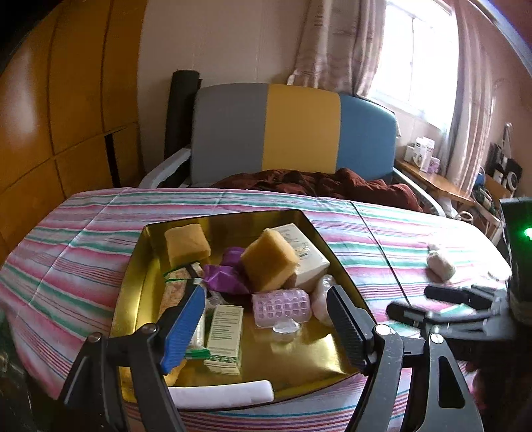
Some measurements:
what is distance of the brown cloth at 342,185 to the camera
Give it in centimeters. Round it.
Approximately 80 cm
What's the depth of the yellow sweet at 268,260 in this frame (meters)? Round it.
Approximately 0.23 m
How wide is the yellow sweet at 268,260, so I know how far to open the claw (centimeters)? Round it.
Approximately 7 cm
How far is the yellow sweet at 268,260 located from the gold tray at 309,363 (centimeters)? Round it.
Approximately 13 cm
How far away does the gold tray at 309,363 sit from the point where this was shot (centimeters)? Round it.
Approximately 19 cm
